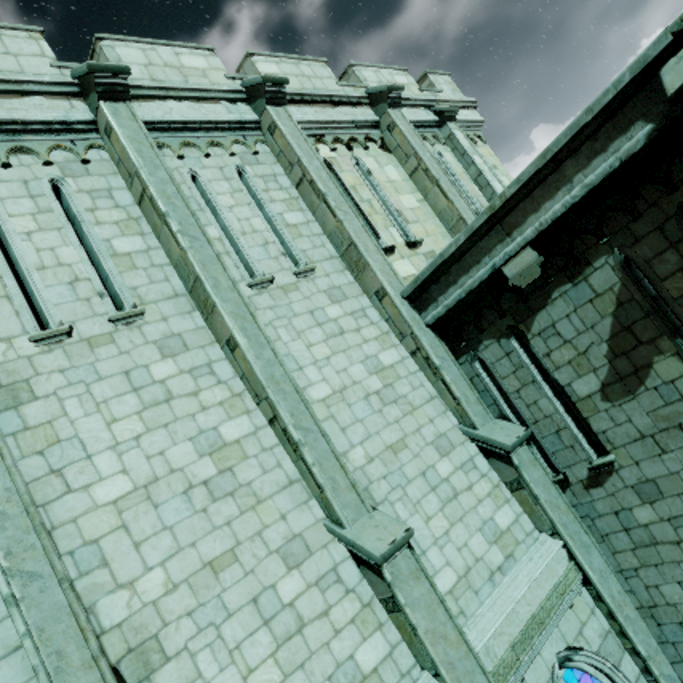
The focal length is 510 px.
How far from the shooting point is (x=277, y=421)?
7.09m

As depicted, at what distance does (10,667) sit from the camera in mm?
4776

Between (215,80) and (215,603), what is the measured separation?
942 cm

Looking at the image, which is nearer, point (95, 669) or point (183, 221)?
point (95, 669)

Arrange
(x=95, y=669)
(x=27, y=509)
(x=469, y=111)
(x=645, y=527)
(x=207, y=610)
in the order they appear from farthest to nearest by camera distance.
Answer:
(x=469, y=111) → (x=645, y=527) → (x=207, y=610) → (x=27, y=509) → (x=95, y=669)

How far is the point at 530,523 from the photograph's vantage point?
838cm

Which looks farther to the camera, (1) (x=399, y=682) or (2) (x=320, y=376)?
(2) (x=320, y=376)

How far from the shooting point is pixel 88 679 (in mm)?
4722

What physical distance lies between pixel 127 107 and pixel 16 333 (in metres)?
4.18

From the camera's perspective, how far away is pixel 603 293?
7108 mm

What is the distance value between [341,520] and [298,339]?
9.91 feet

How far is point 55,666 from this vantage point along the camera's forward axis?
466 cm

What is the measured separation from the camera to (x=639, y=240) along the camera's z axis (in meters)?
6.60

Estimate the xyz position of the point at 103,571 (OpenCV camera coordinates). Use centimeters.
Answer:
(-250, 243, 548)

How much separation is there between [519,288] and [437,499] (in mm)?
3531

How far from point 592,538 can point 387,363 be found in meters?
4.43

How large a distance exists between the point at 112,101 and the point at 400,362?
6331 millimetres

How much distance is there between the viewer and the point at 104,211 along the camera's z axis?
7911 millimetres

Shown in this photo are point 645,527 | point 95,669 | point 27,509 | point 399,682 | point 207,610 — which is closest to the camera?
point 95,669

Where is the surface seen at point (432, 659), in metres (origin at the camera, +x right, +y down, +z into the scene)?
(1.09, 3.78, 6.01)

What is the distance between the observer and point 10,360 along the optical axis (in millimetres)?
6267

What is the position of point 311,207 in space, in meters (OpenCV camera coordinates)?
(-0.58, -2.64, 10.11)

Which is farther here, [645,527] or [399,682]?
[645,527]
